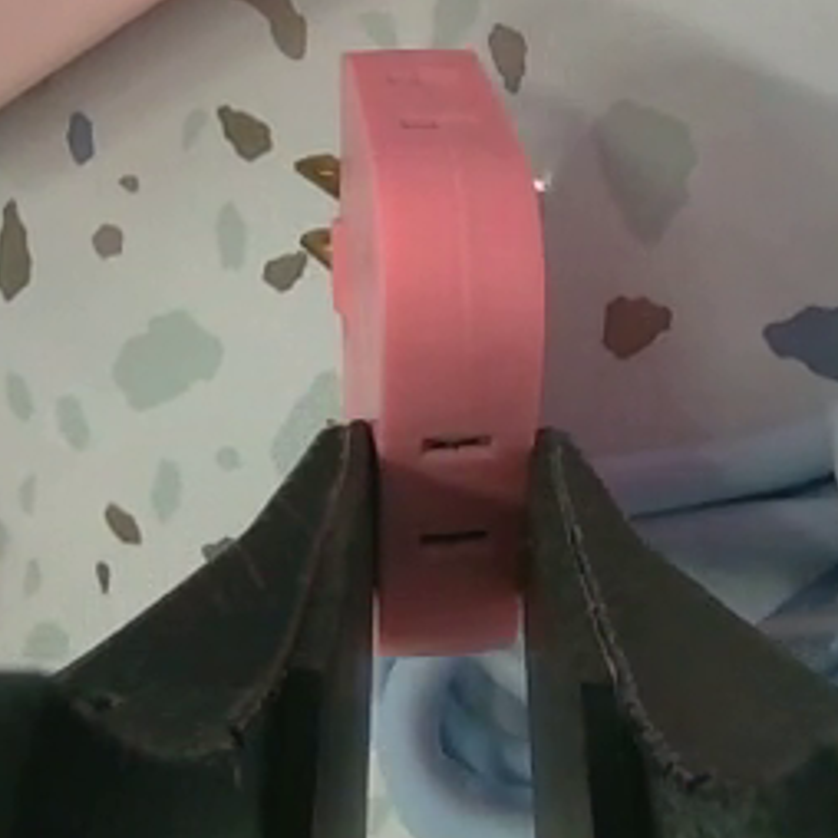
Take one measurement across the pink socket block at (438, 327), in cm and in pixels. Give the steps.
Physical size ≈ 6.7 cm
Endpoints: (438, 51), (438, 651)
Size in pixels = 651 − 51 = 600 px
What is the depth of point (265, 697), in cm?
7.4
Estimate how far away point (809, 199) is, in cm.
17.0
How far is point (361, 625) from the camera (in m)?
0.09
